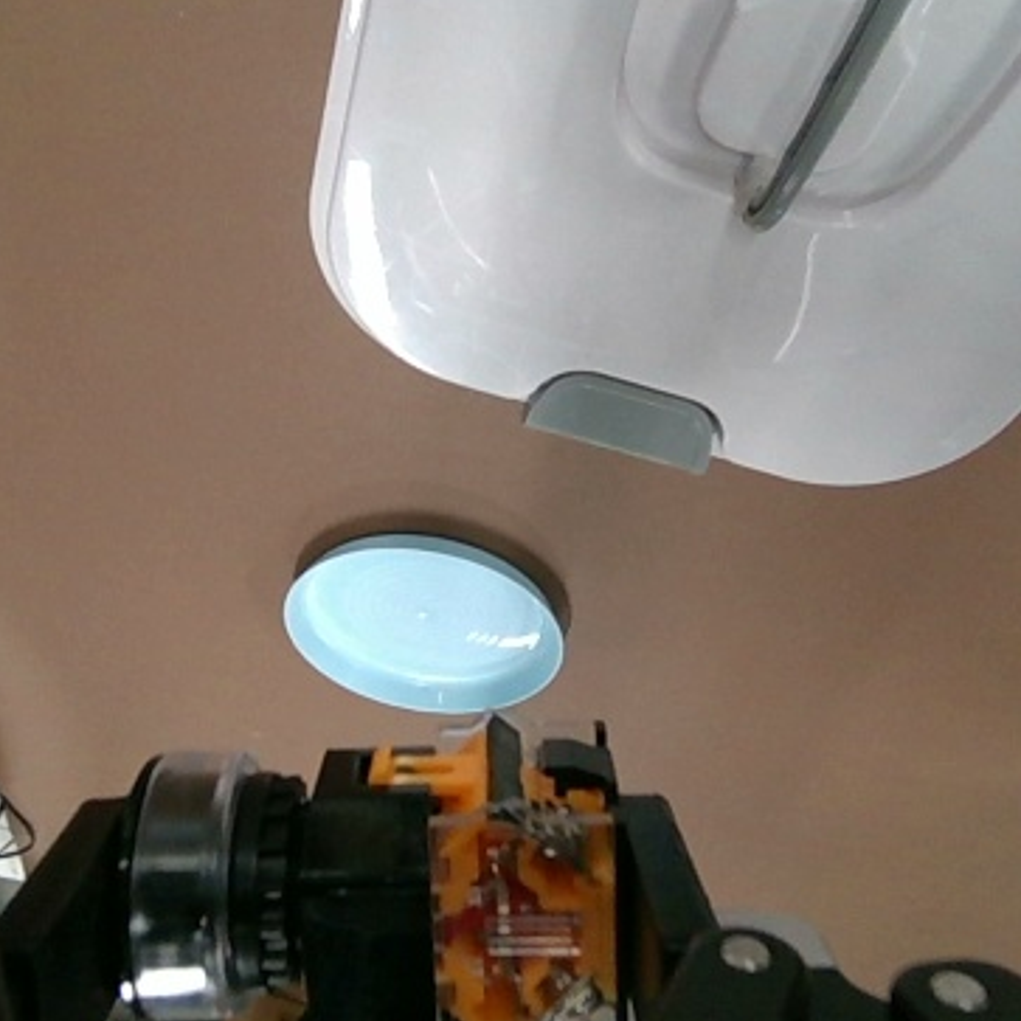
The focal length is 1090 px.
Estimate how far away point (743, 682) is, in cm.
71.6
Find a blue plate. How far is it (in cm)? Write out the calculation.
Position in the image: (428, 625)
Opposite edges: (288, 604), (564, 643)
Apparent size = sqrt((564 - 288)^2 + (643 - 604)^2) = 279 px
Actual size: about 18.1 cm
Distance = focal length * actual size / apparent size = 1090 * 18.1 / 279 = 70.7 cm
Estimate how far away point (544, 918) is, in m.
0.138
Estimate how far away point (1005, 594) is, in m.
0.620
